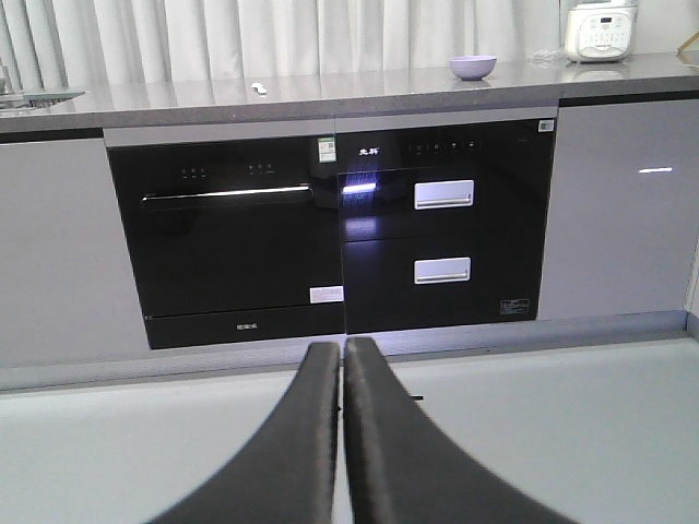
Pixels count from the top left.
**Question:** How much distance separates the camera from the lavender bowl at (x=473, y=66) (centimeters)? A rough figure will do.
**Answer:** Approx. 148 cm.

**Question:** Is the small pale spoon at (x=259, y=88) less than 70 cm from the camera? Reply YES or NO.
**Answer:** NO.

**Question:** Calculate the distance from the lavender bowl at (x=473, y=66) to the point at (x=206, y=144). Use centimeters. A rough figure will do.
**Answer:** Approx. 75 cm.

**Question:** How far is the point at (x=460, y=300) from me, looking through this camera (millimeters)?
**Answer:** Approx. 1631 mm.

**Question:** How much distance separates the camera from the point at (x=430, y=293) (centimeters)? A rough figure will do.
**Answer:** Approx. 161 cm.

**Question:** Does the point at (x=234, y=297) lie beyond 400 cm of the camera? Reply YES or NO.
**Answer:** NO.

